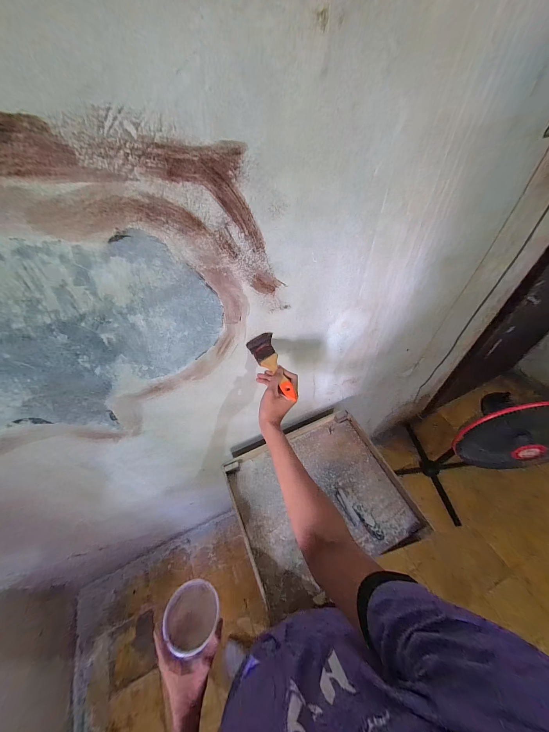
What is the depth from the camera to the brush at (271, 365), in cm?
59.1
